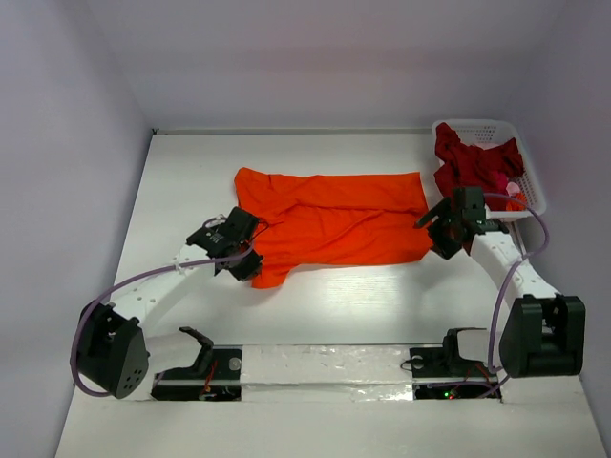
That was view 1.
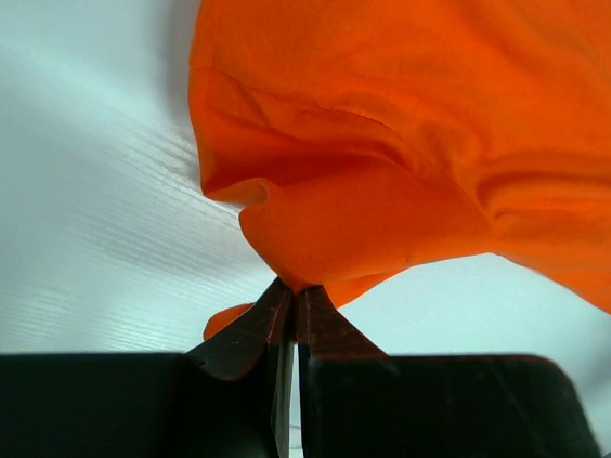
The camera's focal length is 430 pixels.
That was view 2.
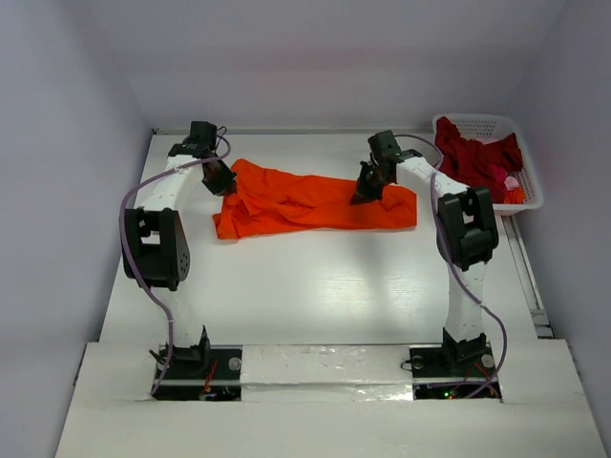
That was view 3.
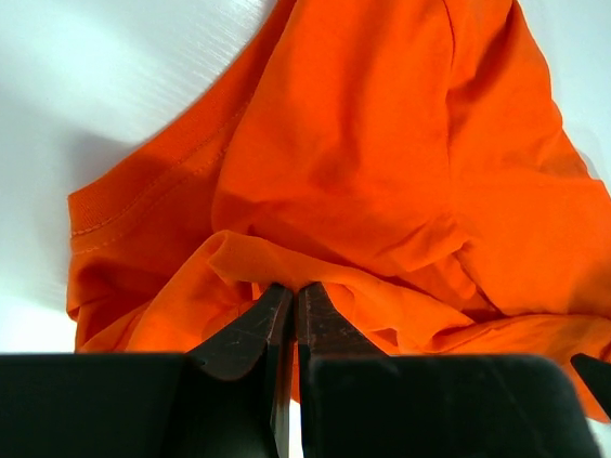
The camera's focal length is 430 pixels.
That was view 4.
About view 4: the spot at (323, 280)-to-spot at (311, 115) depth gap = 61 mm.
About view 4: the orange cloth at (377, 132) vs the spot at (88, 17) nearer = The spot at (88, 17).
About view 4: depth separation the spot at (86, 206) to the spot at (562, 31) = 50 mm.
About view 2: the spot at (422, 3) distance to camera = 171 mm.
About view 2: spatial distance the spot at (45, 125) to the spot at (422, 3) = 154 mm.
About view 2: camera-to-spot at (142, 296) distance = 216 mm.
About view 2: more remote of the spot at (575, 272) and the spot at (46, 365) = The spot at (575, 272).
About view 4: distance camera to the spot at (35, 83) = 187 mm.
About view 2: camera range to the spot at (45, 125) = 159 mm.
